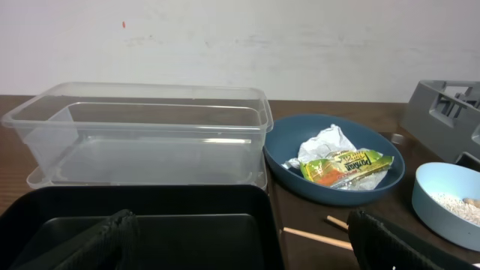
three-part end effector move to the shallow black tray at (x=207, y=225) (inches; positive means right and up and forward)	(-2, -6, 6)
L/R of the rice w.r.t. gripper	right
the dark-blue bowl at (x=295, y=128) horizontal side vs hand	right
